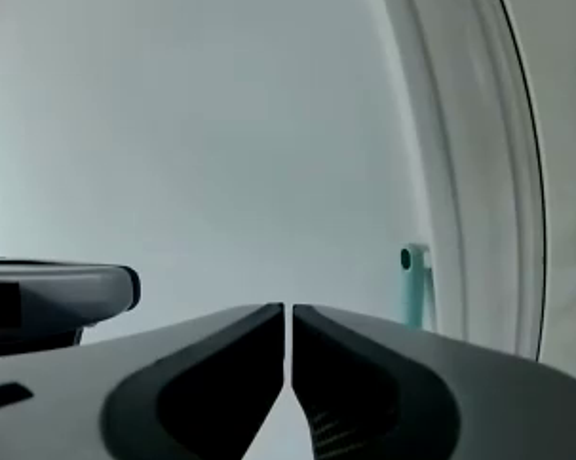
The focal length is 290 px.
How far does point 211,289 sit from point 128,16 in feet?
1.448

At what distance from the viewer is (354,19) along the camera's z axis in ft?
0.727

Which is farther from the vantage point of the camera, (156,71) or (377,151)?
(156,71)

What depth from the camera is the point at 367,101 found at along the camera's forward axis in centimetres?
24.7

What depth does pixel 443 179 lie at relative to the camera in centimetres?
21.9

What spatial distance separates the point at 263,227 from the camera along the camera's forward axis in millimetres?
343

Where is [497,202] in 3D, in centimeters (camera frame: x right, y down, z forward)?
(18.0, -1.5, 21.7)

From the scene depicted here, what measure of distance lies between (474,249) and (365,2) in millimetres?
252

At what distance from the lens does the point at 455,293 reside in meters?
0.253

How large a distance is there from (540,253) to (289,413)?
0.386 metres

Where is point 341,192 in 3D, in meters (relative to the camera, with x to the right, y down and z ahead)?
(0.054, -0.037, 0.290)

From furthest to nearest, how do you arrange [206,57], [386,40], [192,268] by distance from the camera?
[192,268] > [206,57] > [386,40]

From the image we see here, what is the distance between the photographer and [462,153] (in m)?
0.208

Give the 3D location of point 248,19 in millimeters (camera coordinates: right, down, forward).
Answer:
(-48, -233, 264)

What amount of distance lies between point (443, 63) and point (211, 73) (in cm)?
25.9

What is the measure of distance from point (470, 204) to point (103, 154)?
0.539 meters

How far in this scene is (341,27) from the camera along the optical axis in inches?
9.04

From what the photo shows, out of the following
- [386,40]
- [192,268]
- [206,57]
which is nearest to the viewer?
[386,40]

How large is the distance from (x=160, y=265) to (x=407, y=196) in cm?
38.0

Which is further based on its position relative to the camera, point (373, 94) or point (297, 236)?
point (297, 236)

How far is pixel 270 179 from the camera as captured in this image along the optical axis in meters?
0.318

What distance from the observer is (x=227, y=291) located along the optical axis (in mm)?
403

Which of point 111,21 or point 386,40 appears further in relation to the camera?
point 111,21
